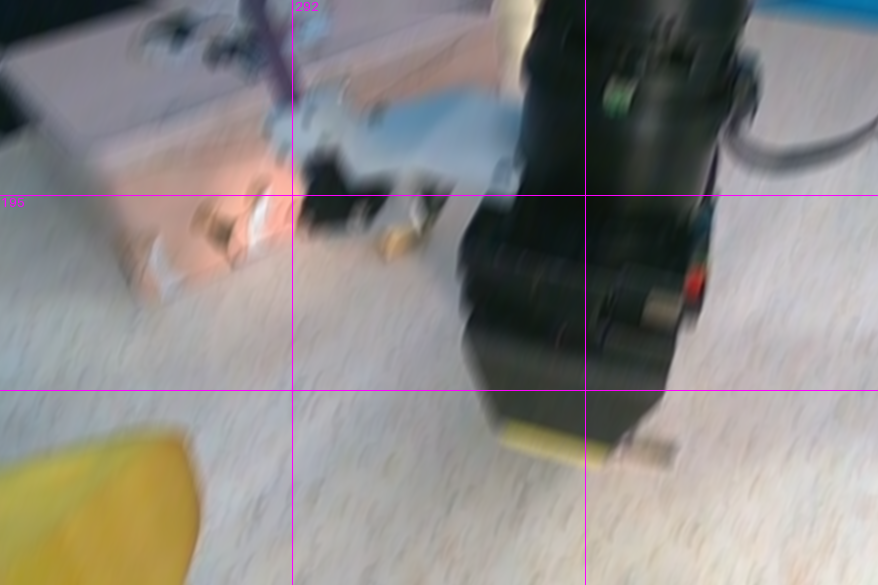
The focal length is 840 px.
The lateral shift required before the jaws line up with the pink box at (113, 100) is 22 centimetres left.
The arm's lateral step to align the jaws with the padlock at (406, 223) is 5 centimetres left.
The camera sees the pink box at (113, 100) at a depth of 41 centimetres.
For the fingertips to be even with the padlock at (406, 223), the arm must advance 16 centimetres.
